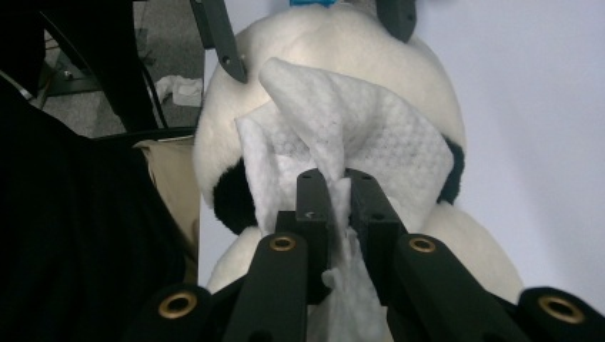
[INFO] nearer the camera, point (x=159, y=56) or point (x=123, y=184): point (x=123, y=184)
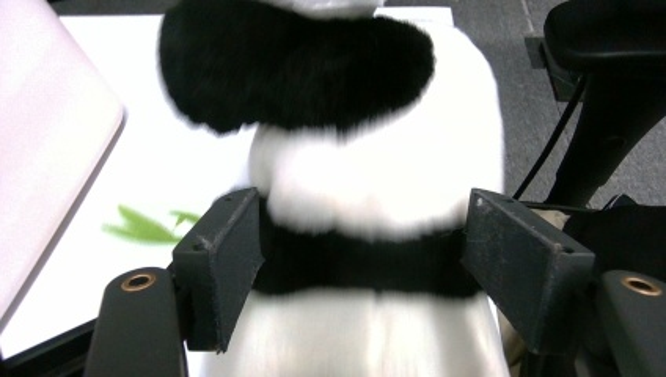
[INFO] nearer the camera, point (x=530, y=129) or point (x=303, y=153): point (x=303, y=153)
